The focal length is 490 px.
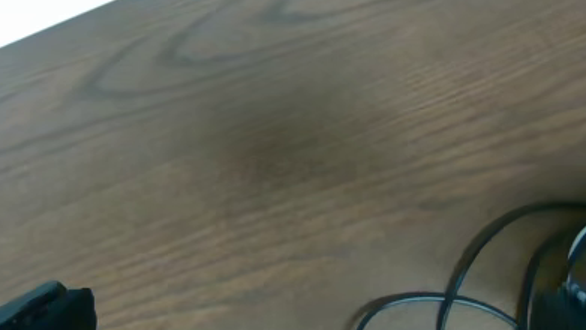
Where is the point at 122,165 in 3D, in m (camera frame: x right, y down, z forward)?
(-0.153, 0.000, 0.446)

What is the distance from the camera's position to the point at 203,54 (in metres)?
0.48

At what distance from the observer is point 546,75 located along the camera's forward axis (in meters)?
0.41

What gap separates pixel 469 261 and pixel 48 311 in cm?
33.9

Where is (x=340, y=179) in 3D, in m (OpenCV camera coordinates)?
(0.041, 0.012, 0.409)

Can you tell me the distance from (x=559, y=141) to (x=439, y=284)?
0.513 ft

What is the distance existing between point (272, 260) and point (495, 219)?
0.587 ft

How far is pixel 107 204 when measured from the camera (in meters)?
0.43

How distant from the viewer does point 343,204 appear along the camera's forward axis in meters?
0.40

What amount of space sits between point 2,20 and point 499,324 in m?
0.53

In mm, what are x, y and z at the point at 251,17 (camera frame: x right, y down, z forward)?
(-42, -149, 486)

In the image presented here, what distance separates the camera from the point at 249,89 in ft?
1.49

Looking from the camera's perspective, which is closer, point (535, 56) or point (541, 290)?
point (541, 290)

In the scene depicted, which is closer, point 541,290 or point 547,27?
point 541,290

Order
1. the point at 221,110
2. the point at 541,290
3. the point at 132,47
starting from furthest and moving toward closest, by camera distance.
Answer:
the point at 132,47, the point at 221,110, the point at 541,290

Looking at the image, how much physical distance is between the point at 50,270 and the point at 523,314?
1.237 ft

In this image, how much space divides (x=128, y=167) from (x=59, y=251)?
0.09 m

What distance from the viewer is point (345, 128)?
426 mm

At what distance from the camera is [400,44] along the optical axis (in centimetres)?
44.8

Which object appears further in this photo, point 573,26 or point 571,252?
point 573,26

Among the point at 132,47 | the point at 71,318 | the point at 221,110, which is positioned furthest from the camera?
the point at 132,47

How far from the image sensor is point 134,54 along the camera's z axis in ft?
1.61

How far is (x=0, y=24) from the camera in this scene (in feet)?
1.64
